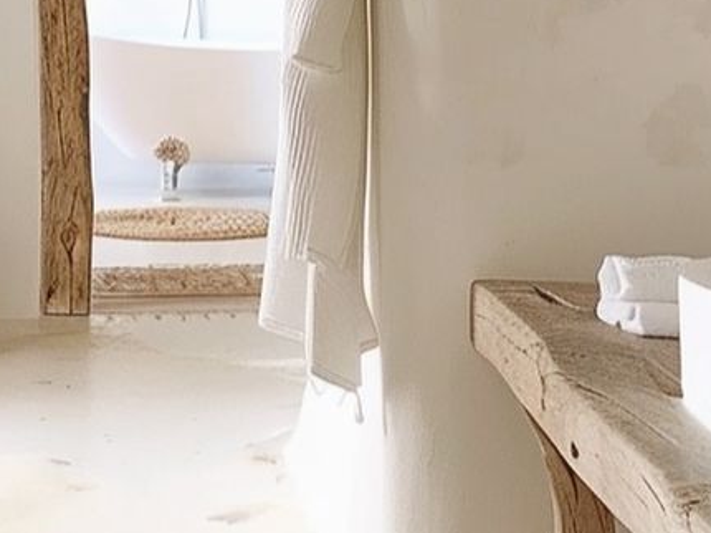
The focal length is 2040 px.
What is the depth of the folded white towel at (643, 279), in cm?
230.7
